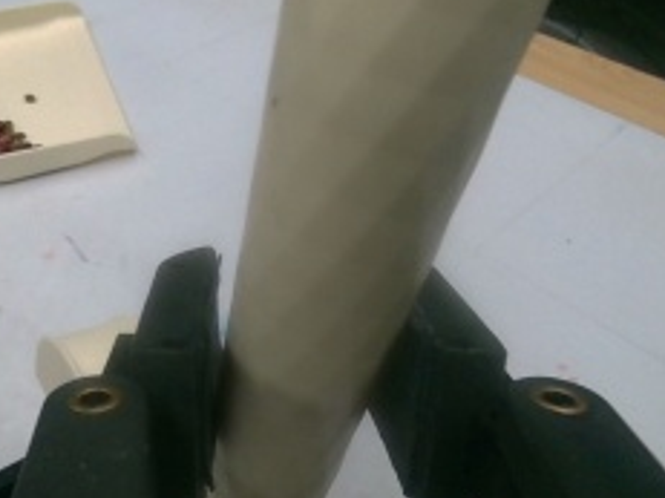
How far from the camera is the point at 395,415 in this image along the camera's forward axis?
0.281 ft

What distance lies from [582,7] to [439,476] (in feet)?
6.76

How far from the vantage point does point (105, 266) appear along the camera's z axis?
279mm

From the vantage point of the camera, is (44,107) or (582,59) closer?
(44,107)

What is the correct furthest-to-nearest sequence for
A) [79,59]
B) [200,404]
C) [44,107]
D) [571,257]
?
[79,59]
[44,107]
[571,257]
[200,404]

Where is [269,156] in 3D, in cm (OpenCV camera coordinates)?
(-0.7, -1.0, 6.8)

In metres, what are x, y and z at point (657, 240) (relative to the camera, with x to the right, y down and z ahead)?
(0.151, -0.003, 0.319)

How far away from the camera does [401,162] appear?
64 mm

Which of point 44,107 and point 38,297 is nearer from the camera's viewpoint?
point 38,297

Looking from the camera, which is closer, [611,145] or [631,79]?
[611,145]

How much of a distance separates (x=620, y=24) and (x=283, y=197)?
6.503 feet

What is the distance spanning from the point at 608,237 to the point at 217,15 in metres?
0.30

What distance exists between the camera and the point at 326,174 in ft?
0.21

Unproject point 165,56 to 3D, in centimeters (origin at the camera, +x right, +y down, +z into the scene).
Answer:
(-11.3, -13.0, 41.6)

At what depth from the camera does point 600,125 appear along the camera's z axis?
0.39 metres

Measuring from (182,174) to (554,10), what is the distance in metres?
1.91

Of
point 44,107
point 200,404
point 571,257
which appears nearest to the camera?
point 200,404

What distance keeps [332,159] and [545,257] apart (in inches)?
10.24

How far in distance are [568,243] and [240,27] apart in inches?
10.64

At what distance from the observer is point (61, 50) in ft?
1.34

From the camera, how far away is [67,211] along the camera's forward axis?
302 mm

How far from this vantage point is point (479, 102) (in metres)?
0.06

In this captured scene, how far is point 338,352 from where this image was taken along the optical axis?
3.12 inches
